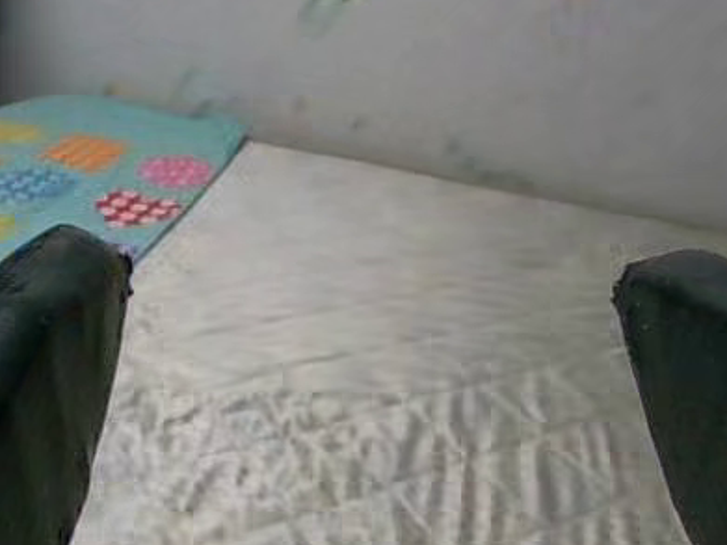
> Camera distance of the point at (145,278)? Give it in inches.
36.3 inches
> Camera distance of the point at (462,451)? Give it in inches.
28.8 inches
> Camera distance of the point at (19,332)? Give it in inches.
2.7 inches
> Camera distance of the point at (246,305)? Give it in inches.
35.5 inches
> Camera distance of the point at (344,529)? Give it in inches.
24.5 inches
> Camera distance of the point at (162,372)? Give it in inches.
29.9 inches
